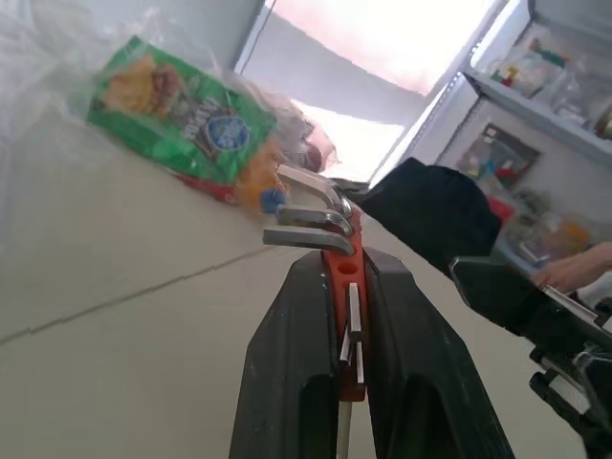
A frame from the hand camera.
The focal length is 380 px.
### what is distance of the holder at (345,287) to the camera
79 mm

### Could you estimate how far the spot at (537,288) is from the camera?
197 mm

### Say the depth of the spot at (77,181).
325 mm

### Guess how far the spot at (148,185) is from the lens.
381 mm

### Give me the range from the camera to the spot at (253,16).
968 mm

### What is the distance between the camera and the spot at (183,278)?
296 mm

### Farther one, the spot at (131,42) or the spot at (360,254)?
the spot at (131,42)

